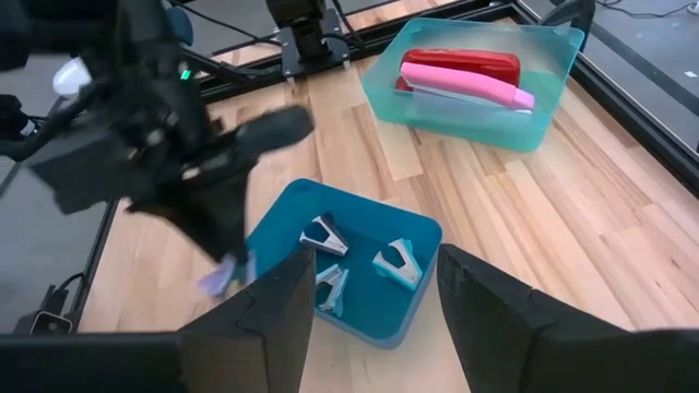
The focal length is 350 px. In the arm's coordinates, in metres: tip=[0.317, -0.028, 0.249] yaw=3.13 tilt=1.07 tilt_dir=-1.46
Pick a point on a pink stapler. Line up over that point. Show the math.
Pink stapler: pixel (454, 83)
Where the gripper would land: below the image
Gap right in the image ≈ 0.090 m
Gap up in the image ≈ 0.346 m
Image right, in the arm's axes = (cos(yaw), sin(yaw)) = (cos(3.13), sin(3.13)) = (-1.000, 0.012)
Image up, in the arm's axes = (-sin(yaw), cos(yaw)) = (-0.012, -1.000)
Move = gap right × image right + gap up × image up = 0.090 × (-1.000, 0.012) + 0.346 × (-0.012, -1.000) = (-0.094, -0.345) m
Target = tip + move = (0.317, -0.028) + (-0.094, -0.345) = (0.223, -0.373) m
Distance to move = √((-0.094)² + (-0.345)²) = 0.358 m
Lined up before moving (within 0.02 m)? 0.358 ≥ 0.02, so no
